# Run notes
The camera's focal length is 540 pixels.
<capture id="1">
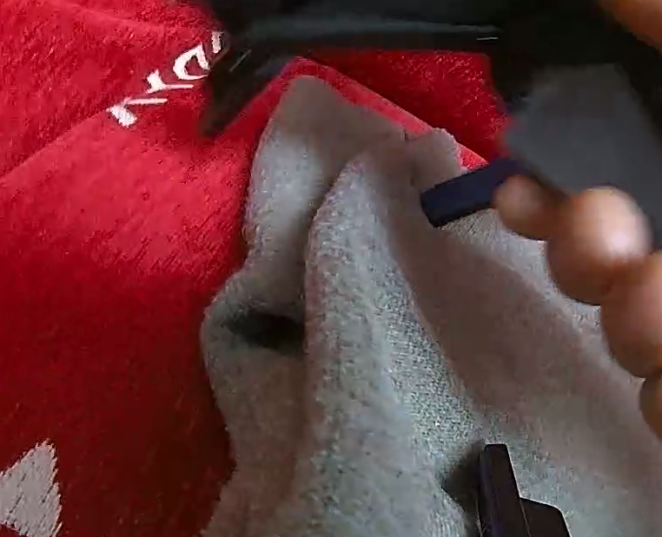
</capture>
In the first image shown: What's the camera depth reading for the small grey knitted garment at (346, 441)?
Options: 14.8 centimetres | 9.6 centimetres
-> 9.6 centimetres
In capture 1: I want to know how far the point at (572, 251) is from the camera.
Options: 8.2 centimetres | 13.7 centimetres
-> 8.2 centimetres
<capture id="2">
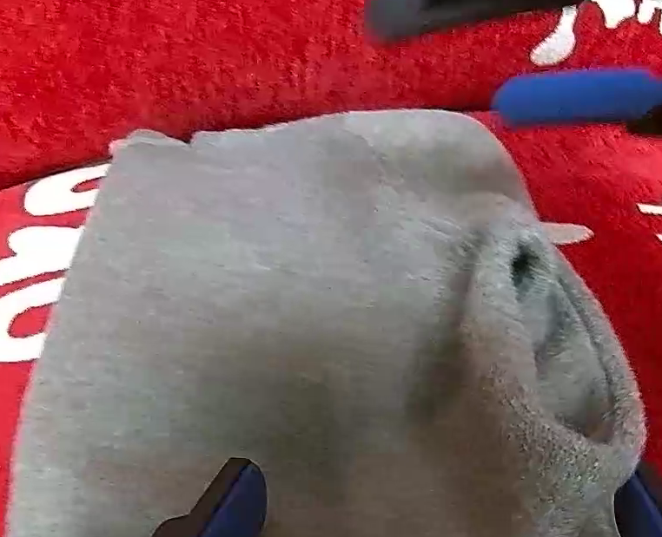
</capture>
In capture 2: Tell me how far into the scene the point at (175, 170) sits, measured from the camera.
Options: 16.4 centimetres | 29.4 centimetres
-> 29.4 centimetres
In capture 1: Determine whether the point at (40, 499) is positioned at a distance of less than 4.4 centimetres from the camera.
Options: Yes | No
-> No
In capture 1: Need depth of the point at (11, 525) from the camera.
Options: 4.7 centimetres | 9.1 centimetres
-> 9.1 centimetres
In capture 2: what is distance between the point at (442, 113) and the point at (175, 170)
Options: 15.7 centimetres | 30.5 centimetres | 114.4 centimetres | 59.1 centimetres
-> 15.7 centimetres
